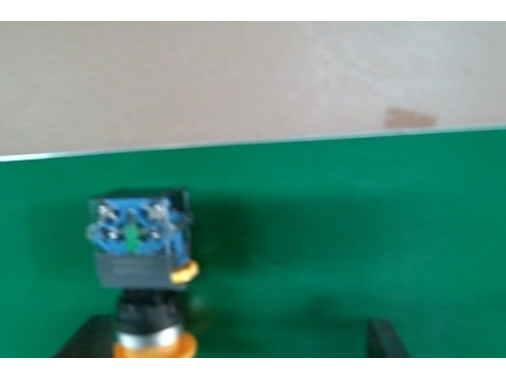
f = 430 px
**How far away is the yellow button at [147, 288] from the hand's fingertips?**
The gap between the jaw tips and the yellow button at [147, 288] is about 5.1 cm.

